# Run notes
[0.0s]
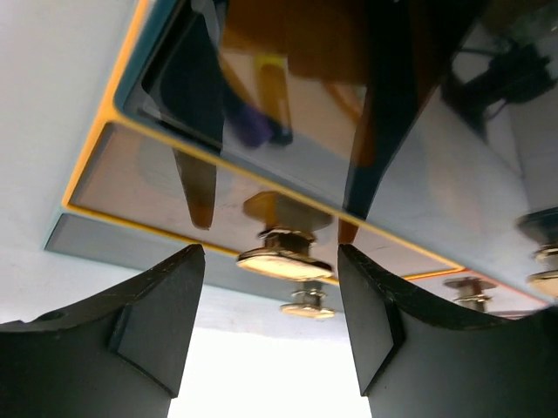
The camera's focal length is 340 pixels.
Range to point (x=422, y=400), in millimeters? about 65 mm
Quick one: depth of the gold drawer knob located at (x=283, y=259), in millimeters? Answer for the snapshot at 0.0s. about 140 mm
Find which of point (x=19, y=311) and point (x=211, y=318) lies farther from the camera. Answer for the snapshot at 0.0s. point (x=211, y=318)
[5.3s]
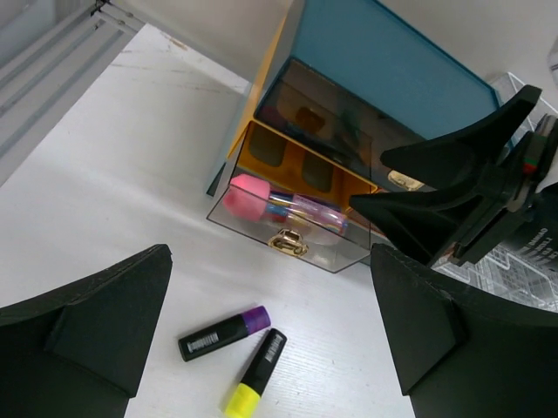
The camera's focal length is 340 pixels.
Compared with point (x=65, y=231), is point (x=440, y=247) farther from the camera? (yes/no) no
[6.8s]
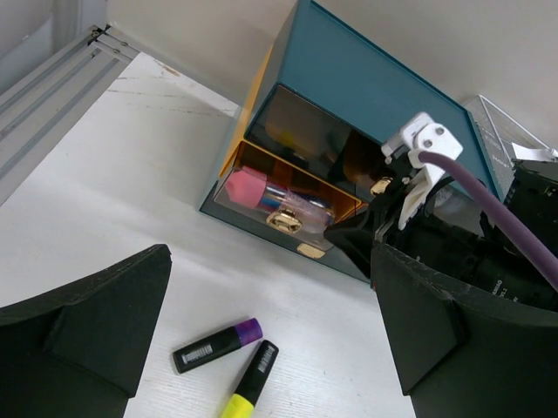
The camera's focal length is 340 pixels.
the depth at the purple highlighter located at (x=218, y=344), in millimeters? about 377 mm
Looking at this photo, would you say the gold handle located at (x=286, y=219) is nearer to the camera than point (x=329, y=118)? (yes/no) no
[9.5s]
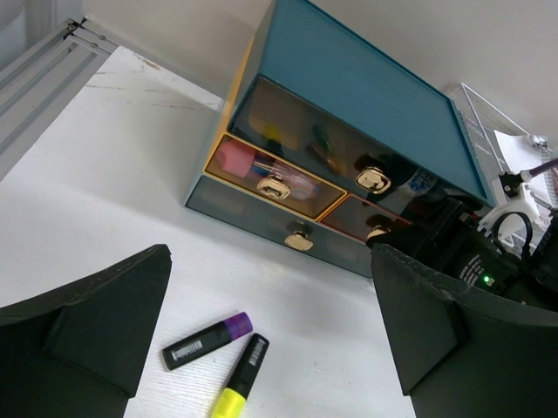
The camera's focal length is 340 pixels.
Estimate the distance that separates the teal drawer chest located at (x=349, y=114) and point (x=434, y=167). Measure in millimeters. about 120 mm
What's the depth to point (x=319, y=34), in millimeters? about 421 mm
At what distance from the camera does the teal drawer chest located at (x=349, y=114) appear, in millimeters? about 348 mm
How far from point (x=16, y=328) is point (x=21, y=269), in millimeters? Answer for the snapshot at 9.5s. about 340 mm
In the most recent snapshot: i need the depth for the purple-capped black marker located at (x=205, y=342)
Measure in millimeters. about 373 mm
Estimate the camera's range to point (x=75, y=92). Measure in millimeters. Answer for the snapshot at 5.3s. about 435 mm
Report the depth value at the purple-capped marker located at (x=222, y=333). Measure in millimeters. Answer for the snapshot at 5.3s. about 365 mm
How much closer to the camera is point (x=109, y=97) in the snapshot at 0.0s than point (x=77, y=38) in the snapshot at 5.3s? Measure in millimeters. 406 mm
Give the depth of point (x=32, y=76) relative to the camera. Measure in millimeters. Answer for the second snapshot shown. about 420 mm
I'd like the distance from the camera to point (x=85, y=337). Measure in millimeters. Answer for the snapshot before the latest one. about 88 mm
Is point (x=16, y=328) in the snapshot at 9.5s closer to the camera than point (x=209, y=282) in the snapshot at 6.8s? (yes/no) yes
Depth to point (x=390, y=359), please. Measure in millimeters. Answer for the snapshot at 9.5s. about 509 mm
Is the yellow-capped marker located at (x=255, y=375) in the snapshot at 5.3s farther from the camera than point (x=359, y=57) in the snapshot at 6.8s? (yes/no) no
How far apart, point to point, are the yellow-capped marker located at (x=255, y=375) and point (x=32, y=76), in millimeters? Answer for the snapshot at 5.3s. about 448 mm
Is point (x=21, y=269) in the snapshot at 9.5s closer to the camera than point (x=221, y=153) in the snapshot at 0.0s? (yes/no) no
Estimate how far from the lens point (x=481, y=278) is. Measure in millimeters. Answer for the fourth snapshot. about 324 mm
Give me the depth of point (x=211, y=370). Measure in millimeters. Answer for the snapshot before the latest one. about 372 mm
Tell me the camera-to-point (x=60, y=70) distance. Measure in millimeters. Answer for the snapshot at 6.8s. about 495 mm
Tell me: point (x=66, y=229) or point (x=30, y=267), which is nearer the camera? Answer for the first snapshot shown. point (x=66, y=229)
